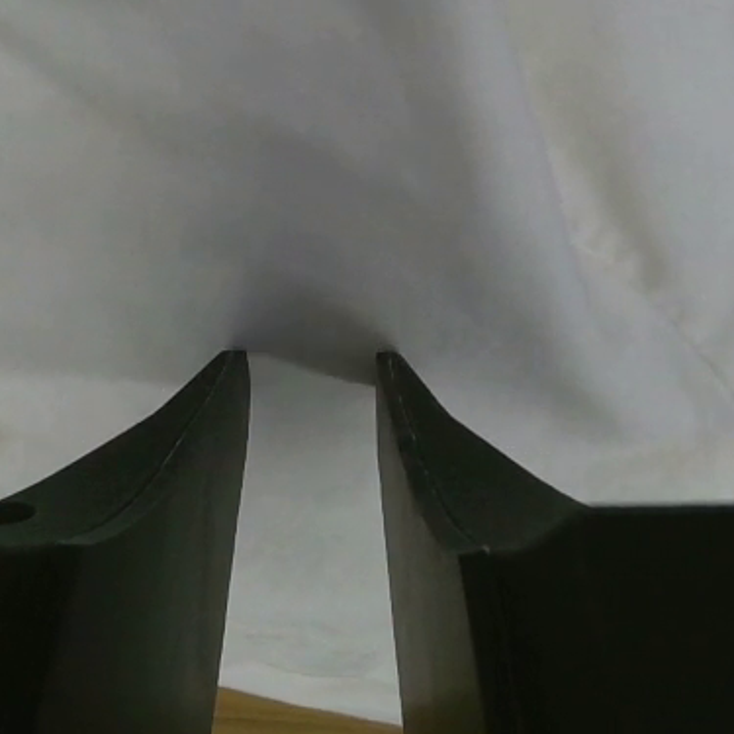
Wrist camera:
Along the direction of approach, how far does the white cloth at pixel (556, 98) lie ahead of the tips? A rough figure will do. 1in
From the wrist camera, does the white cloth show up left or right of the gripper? right
